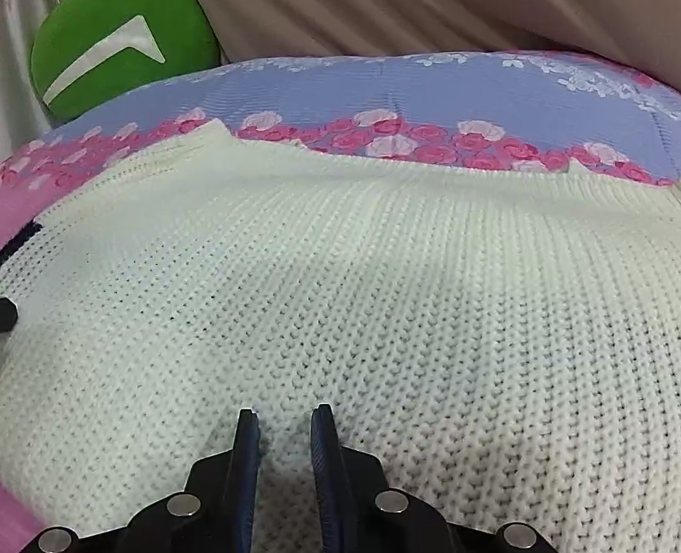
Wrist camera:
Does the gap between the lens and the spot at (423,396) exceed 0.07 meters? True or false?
true
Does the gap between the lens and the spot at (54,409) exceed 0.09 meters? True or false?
true
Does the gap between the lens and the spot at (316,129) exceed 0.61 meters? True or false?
false
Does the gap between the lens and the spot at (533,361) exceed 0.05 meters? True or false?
true
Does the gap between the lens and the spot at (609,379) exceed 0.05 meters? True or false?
true
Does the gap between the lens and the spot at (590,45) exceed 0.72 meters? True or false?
false
